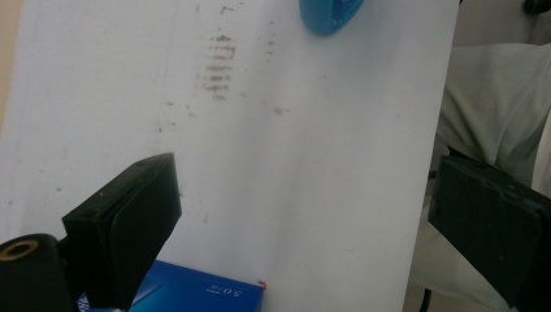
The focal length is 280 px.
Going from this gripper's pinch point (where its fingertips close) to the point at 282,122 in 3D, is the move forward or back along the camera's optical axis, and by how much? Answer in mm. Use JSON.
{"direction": "forward", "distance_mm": 190}

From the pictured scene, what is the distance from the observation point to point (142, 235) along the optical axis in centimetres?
7.4

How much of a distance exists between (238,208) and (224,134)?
0.272 ft

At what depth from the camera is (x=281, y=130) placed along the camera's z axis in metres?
0.304

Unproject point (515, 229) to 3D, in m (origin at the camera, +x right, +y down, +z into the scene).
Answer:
(0.053, 0.016, 0.062)

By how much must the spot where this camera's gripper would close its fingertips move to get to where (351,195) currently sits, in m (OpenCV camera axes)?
(0.069, 0.033, 0.180)

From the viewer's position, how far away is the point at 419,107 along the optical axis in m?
0.287

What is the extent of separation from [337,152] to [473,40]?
916 millimetres

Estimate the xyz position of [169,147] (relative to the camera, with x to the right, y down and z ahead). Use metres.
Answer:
(-0.121, -0.010, 0.320)

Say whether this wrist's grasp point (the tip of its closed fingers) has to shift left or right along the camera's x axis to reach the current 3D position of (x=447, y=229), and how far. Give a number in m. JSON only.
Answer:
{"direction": "right", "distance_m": 0.042}

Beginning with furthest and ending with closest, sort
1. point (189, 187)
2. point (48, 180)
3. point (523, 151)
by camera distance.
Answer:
point (523, 151) → point (48, 180) → point (189, 187)

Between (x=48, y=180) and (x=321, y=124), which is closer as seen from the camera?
(x=321, y=124)

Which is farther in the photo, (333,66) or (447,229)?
(333,66)

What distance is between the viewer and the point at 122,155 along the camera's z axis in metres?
0.328

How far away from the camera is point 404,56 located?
28.9 cm

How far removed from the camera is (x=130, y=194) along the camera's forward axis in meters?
0.070

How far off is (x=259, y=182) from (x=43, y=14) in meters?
0.338

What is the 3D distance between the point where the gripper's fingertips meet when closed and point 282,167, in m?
0.190

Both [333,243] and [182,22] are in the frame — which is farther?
[182,22]

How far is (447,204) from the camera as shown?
8.4 cm

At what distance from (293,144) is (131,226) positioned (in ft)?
0.789

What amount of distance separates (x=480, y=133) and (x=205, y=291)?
0.428 meters

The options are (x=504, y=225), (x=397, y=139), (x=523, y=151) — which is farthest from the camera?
(x=523, y=151)

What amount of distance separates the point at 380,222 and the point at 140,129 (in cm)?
28.4

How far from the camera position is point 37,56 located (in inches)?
13.58

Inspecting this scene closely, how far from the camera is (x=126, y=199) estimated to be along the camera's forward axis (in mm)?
68

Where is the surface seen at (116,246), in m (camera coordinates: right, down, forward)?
(-0.036, 0.020, 0.064)
